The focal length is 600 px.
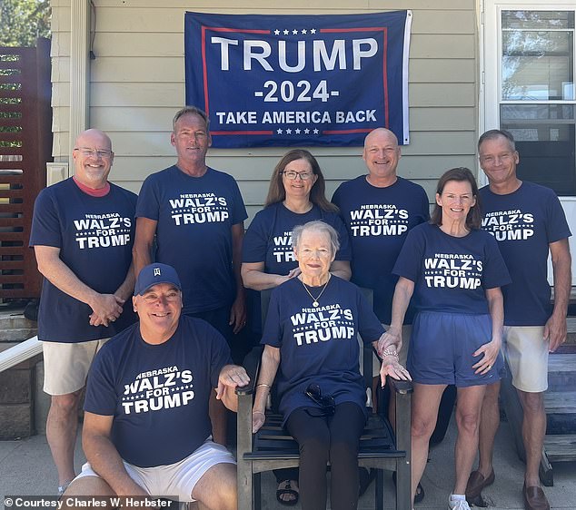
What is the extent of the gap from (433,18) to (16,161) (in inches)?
119

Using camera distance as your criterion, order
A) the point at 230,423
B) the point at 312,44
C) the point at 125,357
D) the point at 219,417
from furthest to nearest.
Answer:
1. the point at 312,44
2. the point at 230,423
3. the point at 219,417
4. the point at 125,357

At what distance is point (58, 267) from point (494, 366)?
1.94 metres

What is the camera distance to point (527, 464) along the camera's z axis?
2834 mm

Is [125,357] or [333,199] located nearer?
[125,357]

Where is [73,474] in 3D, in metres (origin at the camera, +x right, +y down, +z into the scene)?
(-0.99, 1.01, 2.79)

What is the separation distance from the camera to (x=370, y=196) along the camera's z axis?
299 cm

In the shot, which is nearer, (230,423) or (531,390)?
(531,390)

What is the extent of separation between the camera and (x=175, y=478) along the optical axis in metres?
2.25

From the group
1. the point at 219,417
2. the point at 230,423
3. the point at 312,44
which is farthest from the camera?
the point at 312,44

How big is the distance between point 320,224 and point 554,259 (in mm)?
1150

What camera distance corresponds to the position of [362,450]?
2277 millimetres

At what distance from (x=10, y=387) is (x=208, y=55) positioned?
96.4 inches

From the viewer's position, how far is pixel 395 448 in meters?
2.30

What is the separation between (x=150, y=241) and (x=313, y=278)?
85 centimetres

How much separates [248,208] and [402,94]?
1299 millimetres

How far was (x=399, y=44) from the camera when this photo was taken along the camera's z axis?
4.07 metres

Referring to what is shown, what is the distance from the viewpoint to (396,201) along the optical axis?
9.74ft

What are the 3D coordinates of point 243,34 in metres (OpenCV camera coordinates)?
(-0.29, -1.47, 4.02)

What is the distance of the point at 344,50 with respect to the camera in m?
4.03

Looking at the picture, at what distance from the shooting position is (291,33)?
403cm

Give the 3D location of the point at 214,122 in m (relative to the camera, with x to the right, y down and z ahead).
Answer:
(-0.49, -0.89, 4.05)

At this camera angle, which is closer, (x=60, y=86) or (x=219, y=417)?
(x=219, y=417)
